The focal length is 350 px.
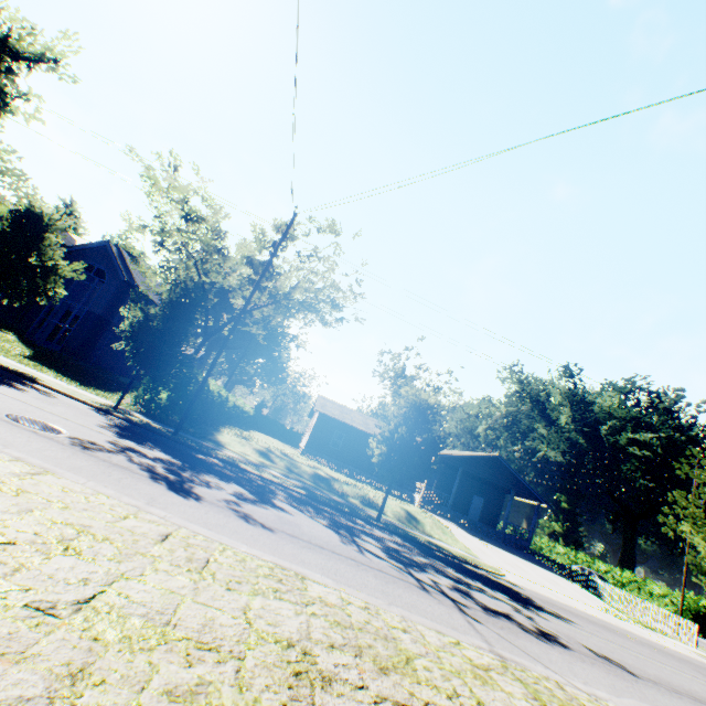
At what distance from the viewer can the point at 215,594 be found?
3799 millimetres

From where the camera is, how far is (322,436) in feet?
109

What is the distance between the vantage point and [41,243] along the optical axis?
15.6 meters

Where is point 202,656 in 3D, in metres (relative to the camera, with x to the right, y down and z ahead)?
(-1.22, 2.45, 2.85)

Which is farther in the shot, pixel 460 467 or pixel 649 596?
pixel 649 596

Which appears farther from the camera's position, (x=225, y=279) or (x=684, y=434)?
(x=684, y=434)

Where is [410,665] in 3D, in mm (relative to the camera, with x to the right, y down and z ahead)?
(665, 3592, 4055)

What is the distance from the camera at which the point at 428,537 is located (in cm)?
1733

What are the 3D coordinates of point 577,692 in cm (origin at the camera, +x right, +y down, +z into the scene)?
(356, 538, 560)

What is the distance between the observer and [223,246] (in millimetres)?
22266

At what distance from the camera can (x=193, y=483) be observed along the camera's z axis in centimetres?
837

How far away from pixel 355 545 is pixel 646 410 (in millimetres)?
74234

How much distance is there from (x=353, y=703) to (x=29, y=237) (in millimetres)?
20053

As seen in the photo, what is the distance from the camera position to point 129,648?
2631 millimetres

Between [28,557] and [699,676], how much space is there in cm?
1906

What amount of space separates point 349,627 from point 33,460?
5.30m

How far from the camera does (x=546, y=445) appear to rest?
72.9m

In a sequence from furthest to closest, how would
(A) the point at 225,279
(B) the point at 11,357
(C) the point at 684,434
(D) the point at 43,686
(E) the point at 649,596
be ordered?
(C) the point at 684,434, (E) the point at 649,596, (A) the point at 225,279, (B) the point at 11,357, (D) the point at 43,686

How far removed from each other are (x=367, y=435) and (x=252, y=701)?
31.9 meters

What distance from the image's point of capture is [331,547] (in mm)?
7965

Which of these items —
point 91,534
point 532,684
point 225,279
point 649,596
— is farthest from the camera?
point 649,596

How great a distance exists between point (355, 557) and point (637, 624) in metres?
21.2

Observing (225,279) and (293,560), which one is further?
(225,279)
